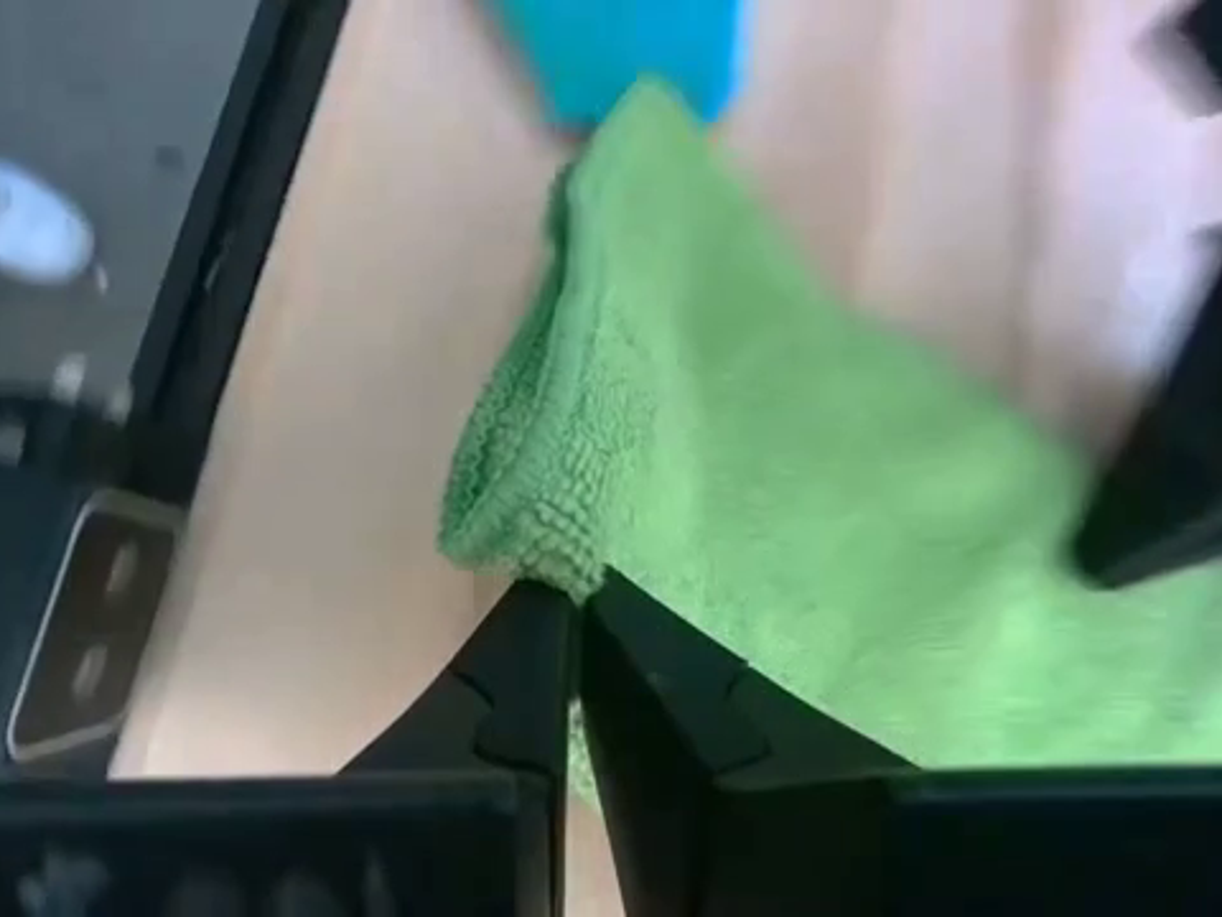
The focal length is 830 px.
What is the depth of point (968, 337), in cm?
20.8
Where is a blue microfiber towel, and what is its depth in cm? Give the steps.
Position in the image: (596, 42)
Opposite edges: (530, 63), (737, 63)
Apparent span = 737 - 530 = 207 px
Actual span ~ 5.3 cm
Depth = focal length * actual span / apparent span = 830 * 5.3 / 207 = 21.3 cm
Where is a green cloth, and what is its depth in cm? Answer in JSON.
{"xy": [726, 444], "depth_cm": 19.4}
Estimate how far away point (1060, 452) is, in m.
0.205
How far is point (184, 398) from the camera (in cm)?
18.4
